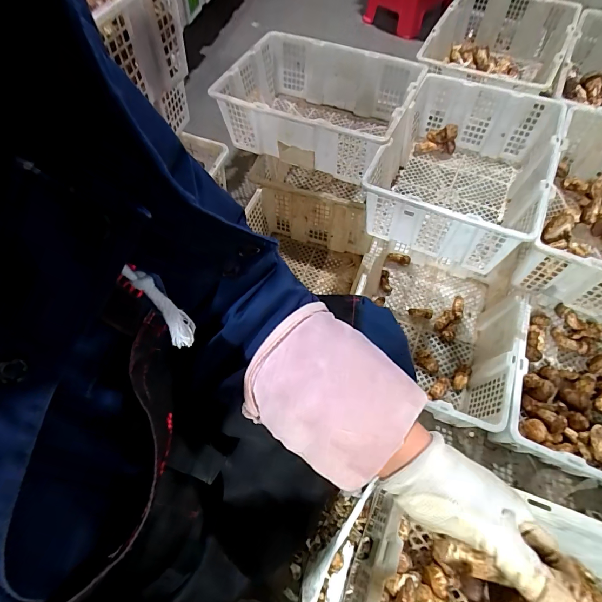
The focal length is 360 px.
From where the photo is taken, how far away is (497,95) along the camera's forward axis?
34.67 inches

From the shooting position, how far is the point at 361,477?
27.9cm

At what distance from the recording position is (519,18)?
115.8 centimetres

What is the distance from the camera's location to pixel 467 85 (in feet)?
3.008

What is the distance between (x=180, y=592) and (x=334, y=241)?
2.874 feet

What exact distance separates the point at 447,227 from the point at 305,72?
71.2 cm

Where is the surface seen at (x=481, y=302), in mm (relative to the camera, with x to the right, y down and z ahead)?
(497, 4, 983)

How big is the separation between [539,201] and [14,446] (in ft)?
2.806

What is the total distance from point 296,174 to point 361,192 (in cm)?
23.9

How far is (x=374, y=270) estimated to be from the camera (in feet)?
3.452

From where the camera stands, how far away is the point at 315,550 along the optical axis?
0.727 metres

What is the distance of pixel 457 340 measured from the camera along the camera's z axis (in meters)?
0.924

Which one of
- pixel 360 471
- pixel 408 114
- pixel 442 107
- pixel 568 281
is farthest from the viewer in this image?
pixel 442 107

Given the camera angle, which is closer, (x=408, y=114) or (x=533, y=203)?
(x=533, y=203)

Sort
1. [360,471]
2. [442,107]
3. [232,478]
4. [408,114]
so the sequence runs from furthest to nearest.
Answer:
1. [442,107]
2. [408,114]
3. [232,478]
4. [360,471]

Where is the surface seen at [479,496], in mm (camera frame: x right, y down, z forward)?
(132, 145, 265)

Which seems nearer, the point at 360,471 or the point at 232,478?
the point at 360,471

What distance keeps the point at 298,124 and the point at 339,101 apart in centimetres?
31.9

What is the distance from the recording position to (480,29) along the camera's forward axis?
117.8 centimetres

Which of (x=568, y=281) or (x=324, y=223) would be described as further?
(x=324, y=223)

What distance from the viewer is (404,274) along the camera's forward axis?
103.3 centimetres

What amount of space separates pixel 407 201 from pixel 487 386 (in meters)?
0.446

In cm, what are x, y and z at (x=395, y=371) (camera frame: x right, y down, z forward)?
(8.1, 6.1, 30.8)
